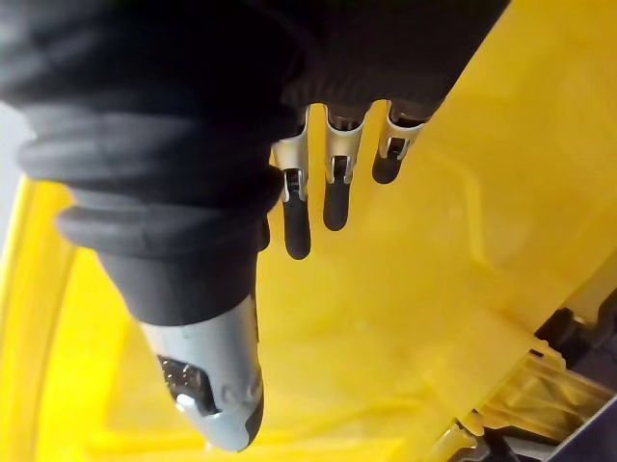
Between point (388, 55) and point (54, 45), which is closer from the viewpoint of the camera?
point (54, 45)

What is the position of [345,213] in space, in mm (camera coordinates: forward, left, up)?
(166, -26, 15)

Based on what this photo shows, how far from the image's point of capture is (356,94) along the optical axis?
0.070 meters

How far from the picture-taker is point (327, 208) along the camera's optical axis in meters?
0.164

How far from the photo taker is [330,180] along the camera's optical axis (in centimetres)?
15.3

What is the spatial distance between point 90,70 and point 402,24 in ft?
0.167

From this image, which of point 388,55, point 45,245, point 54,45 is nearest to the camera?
point 54,45

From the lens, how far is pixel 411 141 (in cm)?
12.7

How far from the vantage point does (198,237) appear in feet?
0.167

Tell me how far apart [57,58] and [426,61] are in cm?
6.6

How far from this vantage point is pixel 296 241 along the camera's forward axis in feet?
0.538

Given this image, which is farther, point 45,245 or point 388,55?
point 45,245

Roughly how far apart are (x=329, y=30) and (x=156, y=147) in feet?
0.114

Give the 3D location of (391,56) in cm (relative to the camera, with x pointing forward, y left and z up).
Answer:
(6.0, -1.9, 3.7)

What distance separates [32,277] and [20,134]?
6.5cm

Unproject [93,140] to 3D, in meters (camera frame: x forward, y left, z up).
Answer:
(0.044, 0.031, 0.015)

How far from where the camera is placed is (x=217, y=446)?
7.6cm

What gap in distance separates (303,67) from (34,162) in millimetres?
49

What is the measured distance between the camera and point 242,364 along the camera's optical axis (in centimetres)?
6.7

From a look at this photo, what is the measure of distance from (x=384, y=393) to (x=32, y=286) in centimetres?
24.8

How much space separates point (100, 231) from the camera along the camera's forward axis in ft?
0.165

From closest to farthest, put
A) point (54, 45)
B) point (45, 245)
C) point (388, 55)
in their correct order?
point (54, 45)
point (388, 55)
point (45, 245)
